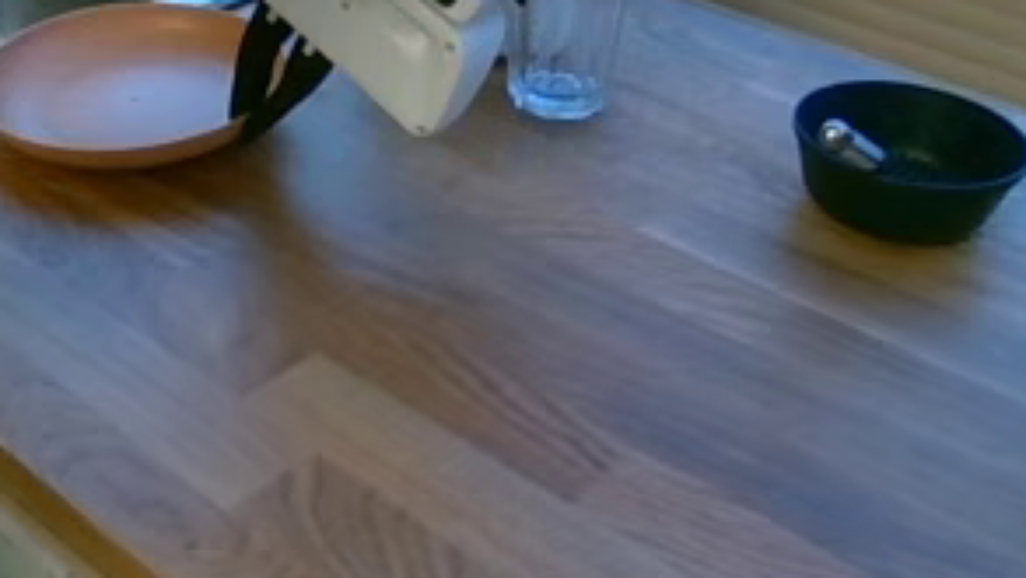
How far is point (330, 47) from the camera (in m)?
0.721
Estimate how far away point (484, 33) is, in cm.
67.3
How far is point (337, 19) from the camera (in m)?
0.711
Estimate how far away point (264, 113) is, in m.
0.777
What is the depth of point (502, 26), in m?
0.686
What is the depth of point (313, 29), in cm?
72.3
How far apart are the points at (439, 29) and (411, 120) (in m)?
0.060
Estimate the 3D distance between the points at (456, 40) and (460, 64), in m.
0.013
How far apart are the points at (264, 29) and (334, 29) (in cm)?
5.3
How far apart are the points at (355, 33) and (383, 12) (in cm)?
2.0
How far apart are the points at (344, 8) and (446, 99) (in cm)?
7.2
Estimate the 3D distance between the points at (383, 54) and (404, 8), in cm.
2.8
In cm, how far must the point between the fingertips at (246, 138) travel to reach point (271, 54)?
6.9
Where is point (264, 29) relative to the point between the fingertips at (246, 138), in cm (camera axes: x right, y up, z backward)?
1.3, 5.6, 5.6
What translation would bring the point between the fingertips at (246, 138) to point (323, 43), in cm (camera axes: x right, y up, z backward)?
4.5, 4.5, 8.5
